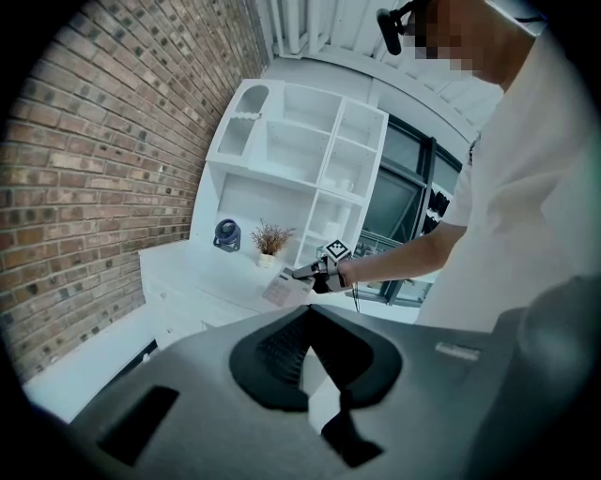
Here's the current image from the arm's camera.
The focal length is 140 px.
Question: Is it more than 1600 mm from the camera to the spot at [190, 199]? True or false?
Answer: false

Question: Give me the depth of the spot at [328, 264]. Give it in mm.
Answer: ~402 mm

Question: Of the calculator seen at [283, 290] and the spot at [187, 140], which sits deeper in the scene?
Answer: the spot at [187, 140]

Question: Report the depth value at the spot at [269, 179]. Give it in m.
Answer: ~0.851 m

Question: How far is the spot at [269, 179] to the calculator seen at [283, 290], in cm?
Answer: ~71.2 cm

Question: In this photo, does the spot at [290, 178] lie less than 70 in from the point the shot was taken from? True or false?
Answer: true

